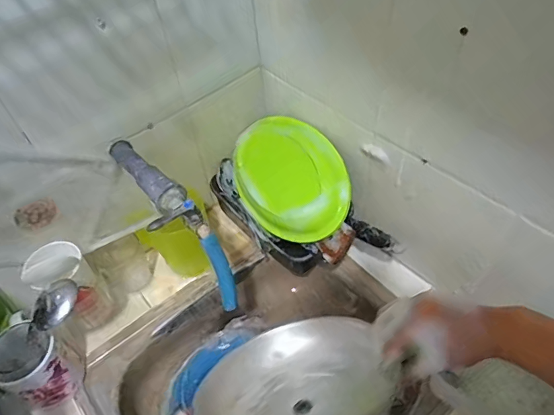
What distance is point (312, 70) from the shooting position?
0.570 meters

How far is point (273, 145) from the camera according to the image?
622 millimetres

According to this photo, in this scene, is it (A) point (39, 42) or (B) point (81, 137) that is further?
(B) point (81, 137)

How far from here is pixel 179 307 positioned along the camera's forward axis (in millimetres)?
662

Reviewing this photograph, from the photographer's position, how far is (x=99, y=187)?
22.91 inches

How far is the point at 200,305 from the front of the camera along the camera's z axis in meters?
0.681

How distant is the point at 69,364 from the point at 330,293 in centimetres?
41.4

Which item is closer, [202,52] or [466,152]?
[466,152]

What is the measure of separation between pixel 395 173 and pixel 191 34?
12.93 inches

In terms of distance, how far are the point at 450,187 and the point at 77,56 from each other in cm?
45.5

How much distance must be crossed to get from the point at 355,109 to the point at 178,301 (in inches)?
15.73

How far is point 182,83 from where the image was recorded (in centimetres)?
59.1

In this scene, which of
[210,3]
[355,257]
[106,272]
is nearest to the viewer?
[210,3]

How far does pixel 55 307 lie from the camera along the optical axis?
0.485 m

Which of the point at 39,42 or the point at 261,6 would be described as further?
the point at 261,6

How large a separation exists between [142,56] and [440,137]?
371mm

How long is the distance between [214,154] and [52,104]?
0.271m

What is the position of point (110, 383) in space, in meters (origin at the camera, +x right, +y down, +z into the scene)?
(-0.231, 0.245, 0.588)

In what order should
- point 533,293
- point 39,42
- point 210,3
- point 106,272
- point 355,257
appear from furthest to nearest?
point 355,257
point 106,272
point 210,3
point 533,293
point 39,42

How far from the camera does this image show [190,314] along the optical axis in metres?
0.673

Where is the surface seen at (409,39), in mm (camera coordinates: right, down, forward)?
(136, -173, 426)

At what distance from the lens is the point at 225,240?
2.406ft

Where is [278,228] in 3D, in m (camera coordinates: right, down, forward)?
(0.002, 0.032, 0.622)
